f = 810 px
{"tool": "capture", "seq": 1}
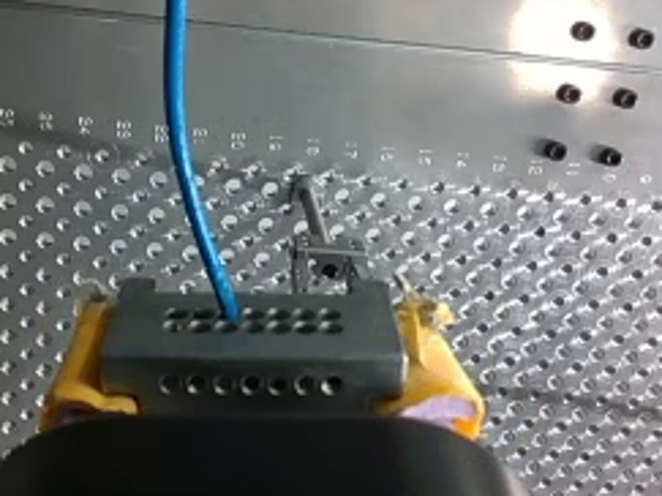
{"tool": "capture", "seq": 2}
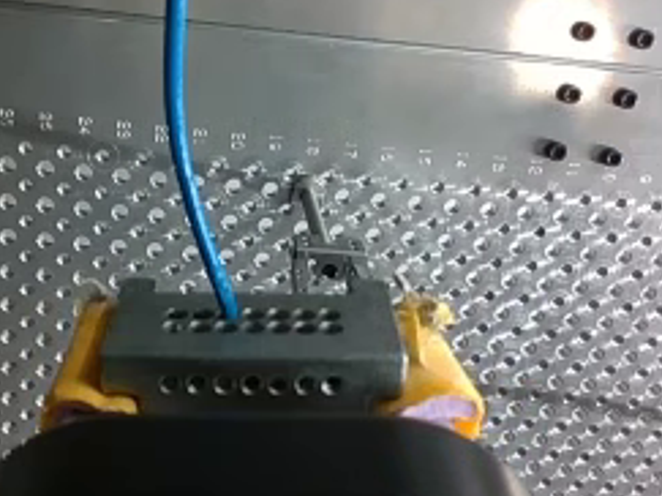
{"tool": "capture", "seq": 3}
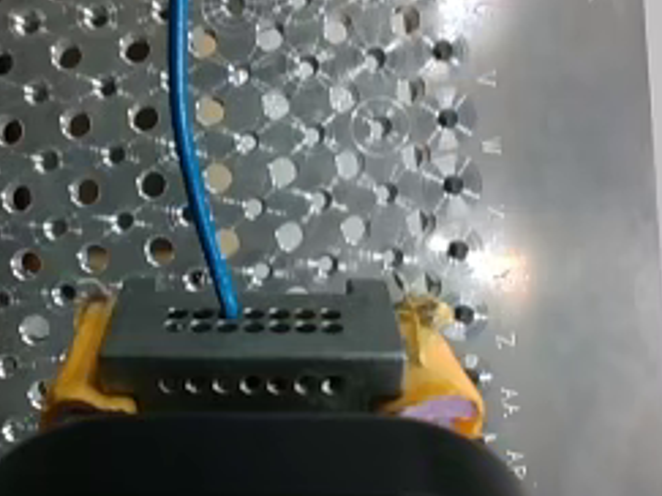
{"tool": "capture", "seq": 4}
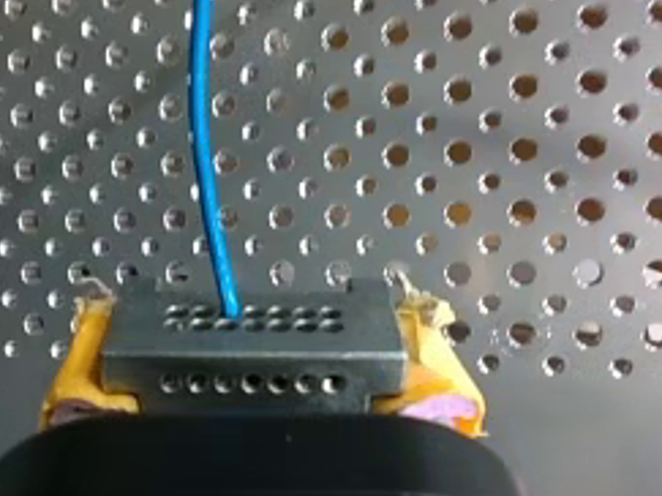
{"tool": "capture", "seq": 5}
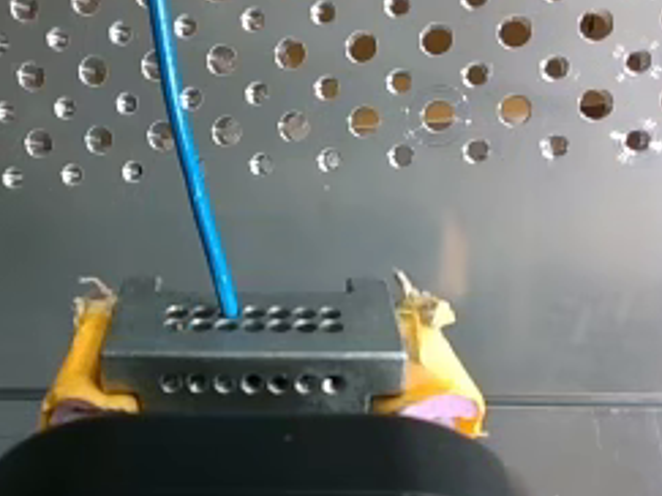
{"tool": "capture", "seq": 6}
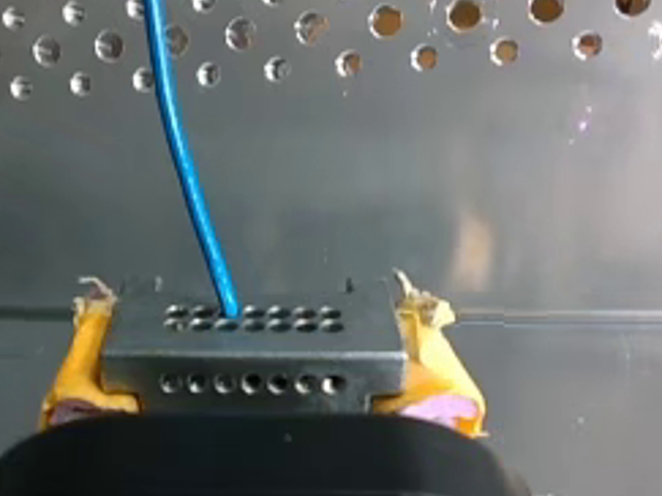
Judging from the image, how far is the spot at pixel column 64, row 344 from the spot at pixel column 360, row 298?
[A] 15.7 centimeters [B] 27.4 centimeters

A

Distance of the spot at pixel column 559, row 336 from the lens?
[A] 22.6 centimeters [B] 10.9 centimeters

A

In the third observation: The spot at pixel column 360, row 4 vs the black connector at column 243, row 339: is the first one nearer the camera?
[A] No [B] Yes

A

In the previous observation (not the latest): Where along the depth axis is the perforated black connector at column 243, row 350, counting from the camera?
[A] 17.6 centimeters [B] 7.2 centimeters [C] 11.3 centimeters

C

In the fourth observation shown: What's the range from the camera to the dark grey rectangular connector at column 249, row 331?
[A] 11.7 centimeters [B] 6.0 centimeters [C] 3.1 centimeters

A

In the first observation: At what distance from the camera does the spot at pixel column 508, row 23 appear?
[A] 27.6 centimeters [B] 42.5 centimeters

B

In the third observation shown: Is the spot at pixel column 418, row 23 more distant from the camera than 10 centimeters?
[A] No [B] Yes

B

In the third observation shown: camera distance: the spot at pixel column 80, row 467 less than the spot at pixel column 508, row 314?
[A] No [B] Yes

B

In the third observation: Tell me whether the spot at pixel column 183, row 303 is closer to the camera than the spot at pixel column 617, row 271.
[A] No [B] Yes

B

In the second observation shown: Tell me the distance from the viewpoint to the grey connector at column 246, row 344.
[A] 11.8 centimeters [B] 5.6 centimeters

A

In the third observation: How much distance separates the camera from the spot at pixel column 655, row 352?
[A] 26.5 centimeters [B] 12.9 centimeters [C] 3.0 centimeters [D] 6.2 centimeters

A

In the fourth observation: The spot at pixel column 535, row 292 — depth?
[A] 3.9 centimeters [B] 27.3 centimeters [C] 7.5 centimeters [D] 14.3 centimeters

B

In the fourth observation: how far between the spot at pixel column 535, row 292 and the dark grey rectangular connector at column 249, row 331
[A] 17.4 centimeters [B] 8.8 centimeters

A

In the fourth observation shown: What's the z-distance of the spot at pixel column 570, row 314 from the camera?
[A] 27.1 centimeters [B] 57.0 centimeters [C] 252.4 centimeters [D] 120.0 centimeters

A

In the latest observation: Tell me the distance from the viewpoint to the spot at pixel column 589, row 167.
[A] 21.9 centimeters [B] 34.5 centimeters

A

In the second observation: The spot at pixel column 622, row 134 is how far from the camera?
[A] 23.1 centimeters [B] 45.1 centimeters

B

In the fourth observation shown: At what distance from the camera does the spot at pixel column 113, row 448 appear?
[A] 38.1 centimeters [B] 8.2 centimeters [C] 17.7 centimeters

B

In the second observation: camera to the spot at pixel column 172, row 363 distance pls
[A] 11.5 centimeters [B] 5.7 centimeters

A

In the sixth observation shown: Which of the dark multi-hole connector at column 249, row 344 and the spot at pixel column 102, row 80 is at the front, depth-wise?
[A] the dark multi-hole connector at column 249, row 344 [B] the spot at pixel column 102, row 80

A

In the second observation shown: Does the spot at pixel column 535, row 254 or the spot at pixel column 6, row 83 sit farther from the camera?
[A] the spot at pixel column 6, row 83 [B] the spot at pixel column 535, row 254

B

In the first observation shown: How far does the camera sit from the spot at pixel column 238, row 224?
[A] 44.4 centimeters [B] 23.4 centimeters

A

